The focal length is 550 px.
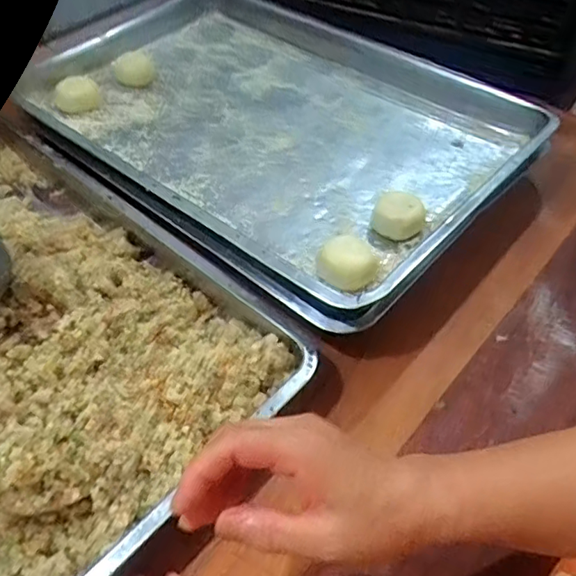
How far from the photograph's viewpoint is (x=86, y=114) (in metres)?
0.720

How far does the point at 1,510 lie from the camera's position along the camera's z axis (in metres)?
0.368

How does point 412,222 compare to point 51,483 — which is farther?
point 412,222

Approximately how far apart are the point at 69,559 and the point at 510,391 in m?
0.375

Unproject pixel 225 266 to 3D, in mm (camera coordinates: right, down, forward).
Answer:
(-60, -20, 519)

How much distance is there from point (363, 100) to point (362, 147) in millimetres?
112

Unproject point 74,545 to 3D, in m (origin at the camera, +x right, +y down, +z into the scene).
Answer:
(-0.151, 0.182, 0.387)

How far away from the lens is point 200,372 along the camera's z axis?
453 millimetres

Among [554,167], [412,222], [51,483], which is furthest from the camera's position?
[554,167]

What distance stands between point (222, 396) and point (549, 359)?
29.9cm

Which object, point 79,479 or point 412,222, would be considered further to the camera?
point 412,222

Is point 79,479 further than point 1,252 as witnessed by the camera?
No

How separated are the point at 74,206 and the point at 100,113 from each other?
162 millimetres

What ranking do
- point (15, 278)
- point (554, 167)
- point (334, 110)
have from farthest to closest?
point (334, 110) > point (554, 167) > point (15, 278)

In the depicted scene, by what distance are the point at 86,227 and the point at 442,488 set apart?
46.4 centimetres

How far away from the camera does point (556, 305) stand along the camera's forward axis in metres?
0.533

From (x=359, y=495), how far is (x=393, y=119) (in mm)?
544

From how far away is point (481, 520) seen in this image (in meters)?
0.303

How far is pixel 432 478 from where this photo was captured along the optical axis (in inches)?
12.04

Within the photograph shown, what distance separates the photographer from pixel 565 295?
539 millimetres

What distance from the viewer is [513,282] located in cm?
56.9

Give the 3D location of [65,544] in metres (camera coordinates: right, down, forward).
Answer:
(-0.158, 0.181, 0.386)

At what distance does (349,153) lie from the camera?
0.656m
